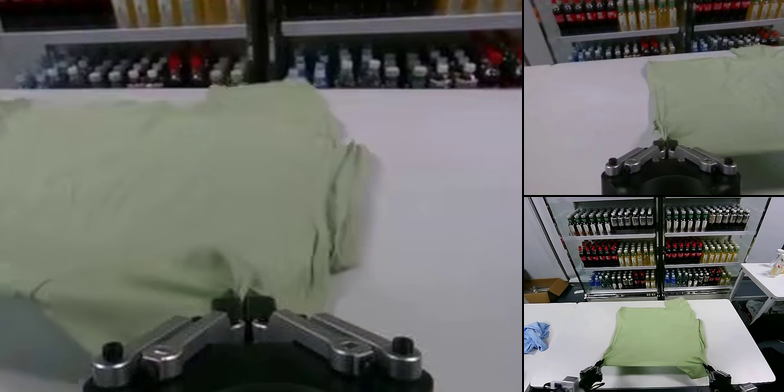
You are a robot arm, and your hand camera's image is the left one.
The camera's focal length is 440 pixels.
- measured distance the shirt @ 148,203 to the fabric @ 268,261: 15 cm
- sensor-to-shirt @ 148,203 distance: 45 cm
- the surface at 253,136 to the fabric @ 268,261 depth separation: 17 cm
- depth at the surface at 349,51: 150 cm
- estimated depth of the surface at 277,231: 41 cm
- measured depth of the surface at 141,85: 149 cm
